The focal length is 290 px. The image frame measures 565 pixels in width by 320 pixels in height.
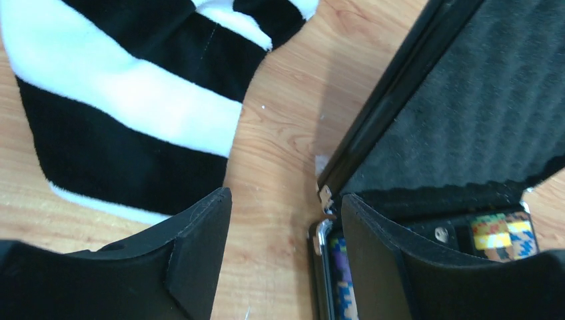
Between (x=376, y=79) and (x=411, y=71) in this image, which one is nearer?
(x=411, y=71)

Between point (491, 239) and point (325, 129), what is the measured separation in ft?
0.70

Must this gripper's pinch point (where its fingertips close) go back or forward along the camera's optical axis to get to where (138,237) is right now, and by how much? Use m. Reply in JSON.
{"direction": "back", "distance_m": 0.065}

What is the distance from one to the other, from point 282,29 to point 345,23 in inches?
3.77

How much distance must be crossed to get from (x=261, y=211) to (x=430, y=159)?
0.496ft

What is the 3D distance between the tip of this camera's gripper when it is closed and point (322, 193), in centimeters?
8.0

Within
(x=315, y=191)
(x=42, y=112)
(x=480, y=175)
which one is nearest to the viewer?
(x=42, y=112)

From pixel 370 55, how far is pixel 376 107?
8.27 inches

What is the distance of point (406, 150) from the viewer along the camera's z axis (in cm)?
22.2

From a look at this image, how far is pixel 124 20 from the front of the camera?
189mm

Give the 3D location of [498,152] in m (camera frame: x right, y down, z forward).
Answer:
(0.201, -0.010, 0.271)

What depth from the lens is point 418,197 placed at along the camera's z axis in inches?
10.73

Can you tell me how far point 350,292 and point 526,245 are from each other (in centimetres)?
24.1

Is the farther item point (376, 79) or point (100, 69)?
point (376, 79)

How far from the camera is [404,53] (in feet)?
0.48

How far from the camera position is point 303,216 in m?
0.27

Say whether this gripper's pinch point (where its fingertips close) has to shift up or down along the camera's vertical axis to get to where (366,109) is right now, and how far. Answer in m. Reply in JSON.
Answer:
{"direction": "up", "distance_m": 0.051}

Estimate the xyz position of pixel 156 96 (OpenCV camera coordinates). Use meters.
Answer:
(-0.102, -0.052, 0.222)

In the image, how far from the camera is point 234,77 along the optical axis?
0.25 meters

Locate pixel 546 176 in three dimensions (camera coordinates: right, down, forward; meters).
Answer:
(0.304, 0.016, 0.334)

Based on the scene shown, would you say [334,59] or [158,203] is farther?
[334,59]

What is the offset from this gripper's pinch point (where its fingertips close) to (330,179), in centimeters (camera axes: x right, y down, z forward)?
(3.2, -0.7, 6.5)

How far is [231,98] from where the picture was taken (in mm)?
252

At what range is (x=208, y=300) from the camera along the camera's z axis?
111 mm

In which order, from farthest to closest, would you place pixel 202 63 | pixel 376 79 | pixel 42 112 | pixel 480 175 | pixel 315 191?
pixel 376 79 > pixel 480 175 > pixel 315 191 > pixel 202 63 > pixel 42 112

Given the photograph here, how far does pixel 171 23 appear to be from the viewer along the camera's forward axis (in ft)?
0.68

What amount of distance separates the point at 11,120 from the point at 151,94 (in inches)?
3.58
